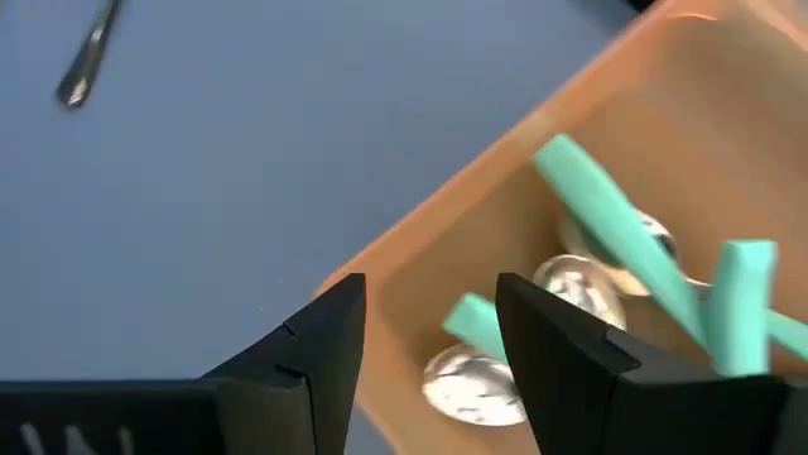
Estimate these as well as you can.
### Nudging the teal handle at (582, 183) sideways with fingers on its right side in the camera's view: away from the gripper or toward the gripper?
toward the gripper

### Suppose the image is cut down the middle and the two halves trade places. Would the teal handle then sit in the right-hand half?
no

